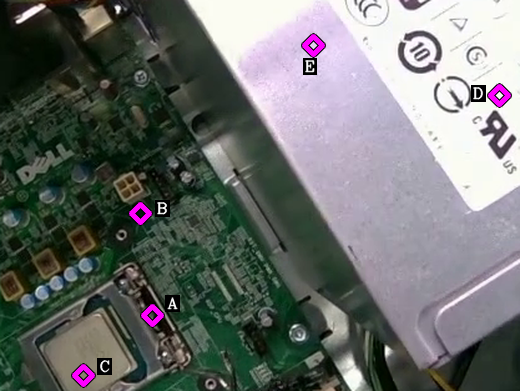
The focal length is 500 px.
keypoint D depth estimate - 3 inches
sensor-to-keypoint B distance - 9 inches
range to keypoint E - 3 inches
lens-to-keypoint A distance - 8 inches
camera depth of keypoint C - 8 inches
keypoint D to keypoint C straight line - 8 inches
